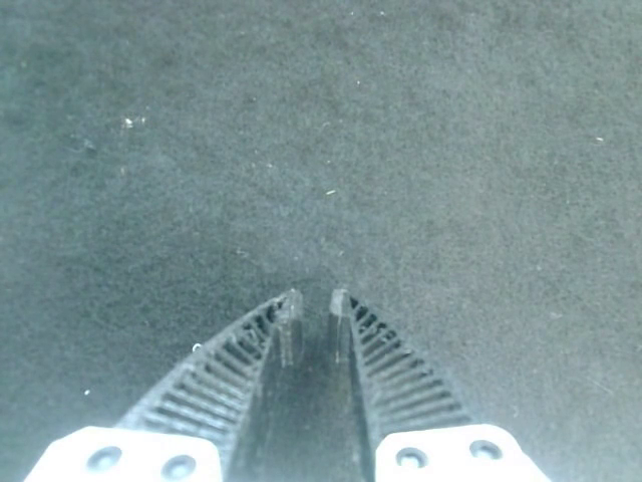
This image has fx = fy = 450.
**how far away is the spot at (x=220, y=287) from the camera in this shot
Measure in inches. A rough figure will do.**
6 in

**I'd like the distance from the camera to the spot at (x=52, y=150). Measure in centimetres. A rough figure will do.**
15 cm

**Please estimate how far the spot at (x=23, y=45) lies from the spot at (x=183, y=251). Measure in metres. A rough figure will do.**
0.10 m

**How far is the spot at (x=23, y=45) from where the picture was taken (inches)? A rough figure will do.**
6 in

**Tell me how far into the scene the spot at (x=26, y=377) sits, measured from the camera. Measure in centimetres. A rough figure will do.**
14 cm

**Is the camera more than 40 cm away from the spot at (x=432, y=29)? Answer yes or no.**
no

